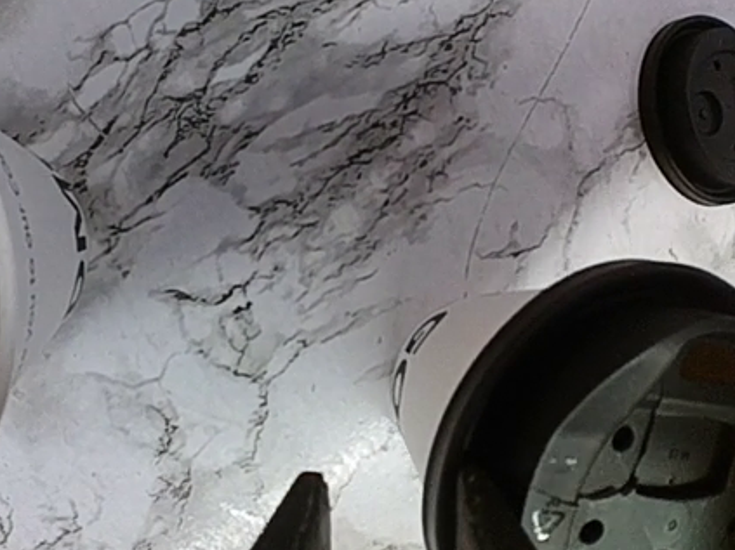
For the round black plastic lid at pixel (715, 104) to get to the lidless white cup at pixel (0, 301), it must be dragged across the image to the left.
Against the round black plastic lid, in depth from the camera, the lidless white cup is closer.
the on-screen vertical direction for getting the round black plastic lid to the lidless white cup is down
